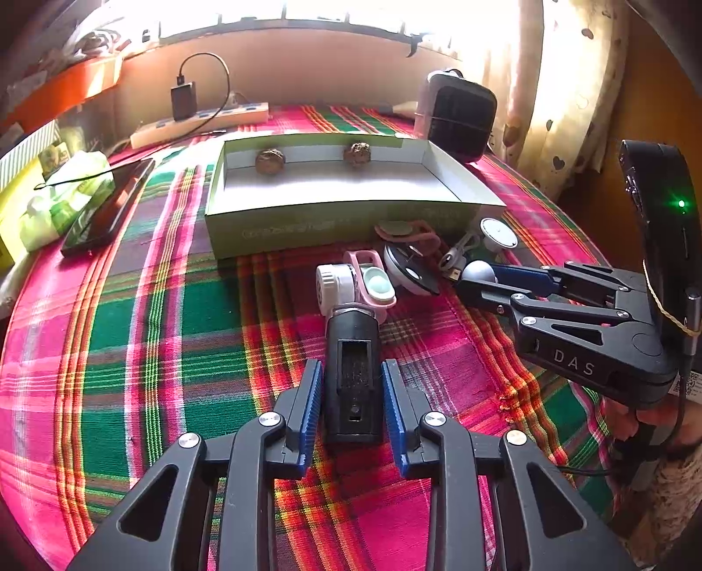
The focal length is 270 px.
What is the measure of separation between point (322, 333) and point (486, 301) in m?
0.10

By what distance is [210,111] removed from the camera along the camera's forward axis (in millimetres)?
345

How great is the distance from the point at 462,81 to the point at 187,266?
1.266ft

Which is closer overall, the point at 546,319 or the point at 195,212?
the point at 546,319

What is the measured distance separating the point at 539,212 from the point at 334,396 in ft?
1.26

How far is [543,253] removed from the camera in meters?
0.24

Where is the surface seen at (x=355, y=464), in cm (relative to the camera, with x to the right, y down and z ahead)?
(0.2, 7.3, 10.3)

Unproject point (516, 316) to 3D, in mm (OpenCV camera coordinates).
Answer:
(83, 9, 118)

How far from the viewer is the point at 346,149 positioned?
0.839 ft

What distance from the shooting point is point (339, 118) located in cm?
42.4

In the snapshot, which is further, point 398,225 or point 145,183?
point 145,183

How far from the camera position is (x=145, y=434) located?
9.2cm

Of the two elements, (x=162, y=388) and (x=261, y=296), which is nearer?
(x=162, y=388)

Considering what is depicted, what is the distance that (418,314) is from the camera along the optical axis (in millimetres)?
161

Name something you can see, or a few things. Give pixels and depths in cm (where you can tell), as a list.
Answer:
- phone (108,209)
- pink clip (371,281): 14.2 cm
- green cardboard tray (334,224): 17.0 cm

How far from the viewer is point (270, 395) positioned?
0.12 meters

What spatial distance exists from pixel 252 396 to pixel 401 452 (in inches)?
3.10

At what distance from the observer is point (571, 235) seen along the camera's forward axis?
290 millimetres
